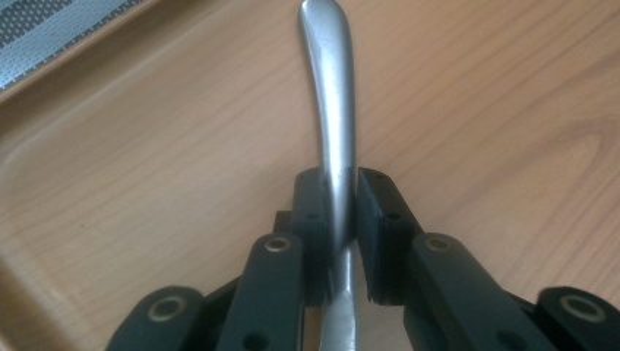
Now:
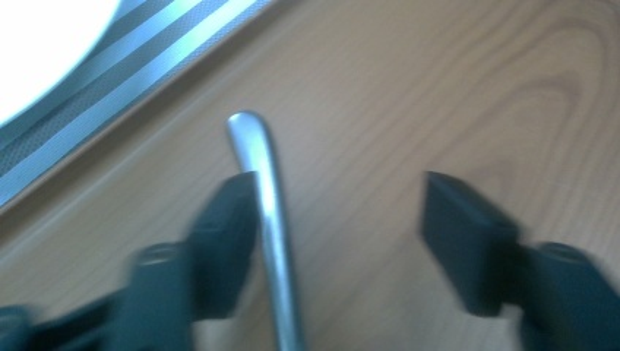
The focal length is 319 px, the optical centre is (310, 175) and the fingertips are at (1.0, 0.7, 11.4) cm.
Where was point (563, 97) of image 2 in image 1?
out of view
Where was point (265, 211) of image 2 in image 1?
[334, 129]
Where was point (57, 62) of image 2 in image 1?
out of view
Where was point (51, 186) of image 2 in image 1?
[96, 53]
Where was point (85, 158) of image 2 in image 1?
[135, 25]
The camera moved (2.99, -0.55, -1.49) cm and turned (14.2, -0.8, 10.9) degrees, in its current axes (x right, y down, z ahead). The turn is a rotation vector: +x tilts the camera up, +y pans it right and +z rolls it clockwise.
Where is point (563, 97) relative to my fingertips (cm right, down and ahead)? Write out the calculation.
Same point in image 1: out of view, so can't triangulate
Depth ≈ 17.1 cm
Right of the camera ≈ 13.8 cm
Down from the camera ≈ -4.3 cm
Offset = (right, down, depth) − fingertips = (13.8, -4.3, 17.1) − (1.0, 0.7, 11.4) = (12.8, -5.0, 5.7) cm
Between the fingers? no
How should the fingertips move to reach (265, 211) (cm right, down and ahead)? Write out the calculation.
Same point in image 1: (334, 129)
Lens distortion: small
Without the rotation = (334, 129) rotated by (-14.2, 0.8, -10.9) degrees = (337, 204)
Disparity in x = 337 − 265 = 72 px
Pixels from centre = 337 − 310 = 27 px
Depth = (focal length × move right − pixels from centre × move ahead) ÷ disparity = (319 × 2.99 − 27 × (-1.49)) ÷ 72 = (953.81 − (-40.23)) ÷ 72 = 994.04 ÷ 72 = 13.8 cm
Right of the camera = (x − centre x) × depth ÷ focal length = (265 − 310) × 13.8 ÷ 319 = -1.9 cm
Down from the camera = (y − centre y) × depth ÷ focal length = (211 − 175) × 13.8 ÷ 319 = 1.6 cm
Offset = (right, down, depth) − fingertips = (-1.9, 1.6, 13.8) − (1.0, 0.7, 11.4) = (-2.9, 0.9, 2.4) cm
Between the fingers? no
